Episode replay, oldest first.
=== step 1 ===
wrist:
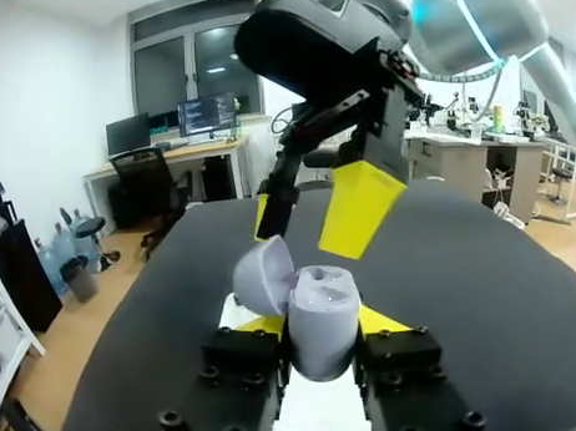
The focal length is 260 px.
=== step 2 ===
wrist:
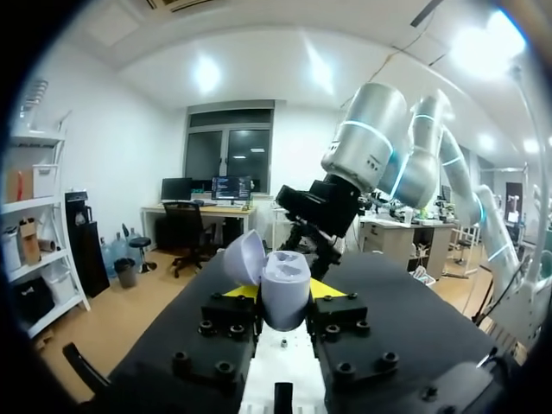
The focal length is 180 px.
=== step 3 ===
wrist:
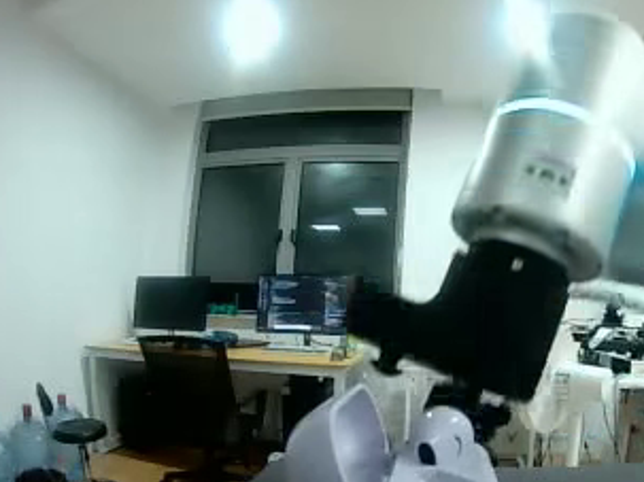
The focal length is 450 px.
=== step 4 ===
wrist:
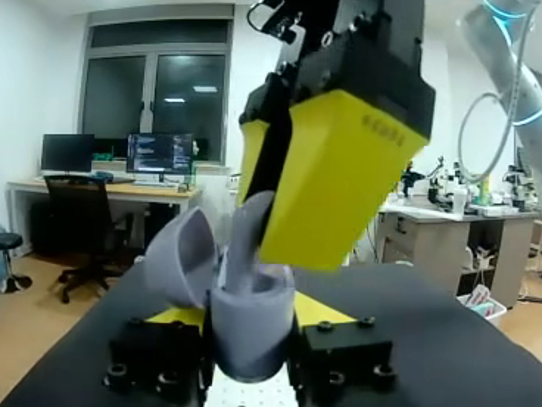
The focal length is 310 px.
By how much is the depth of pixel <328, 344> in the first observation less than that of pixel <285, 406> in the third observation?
2225 mm.

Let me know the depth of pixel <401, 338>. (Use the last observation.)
Approximately 414 mm.

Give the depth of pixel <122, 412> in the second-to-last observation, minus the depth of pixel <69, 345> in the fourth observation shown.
2497 mm.

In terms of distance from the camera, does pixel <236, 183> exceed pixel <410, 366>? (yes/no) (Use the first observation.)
Yes.

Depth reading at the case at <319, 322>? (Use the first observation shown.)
Approximately 81 mm.

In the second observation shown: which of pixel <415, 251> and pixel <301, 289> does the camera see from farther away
Pixel <415, 251>.

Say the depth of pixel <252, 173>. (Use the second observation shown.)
Approximately 2996 mm.

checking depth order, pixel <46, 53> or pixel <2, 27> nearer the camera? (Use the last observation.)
Pixel <2, 27>.

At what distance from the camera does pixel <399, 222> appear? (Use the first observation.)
Approximately 444 mm.

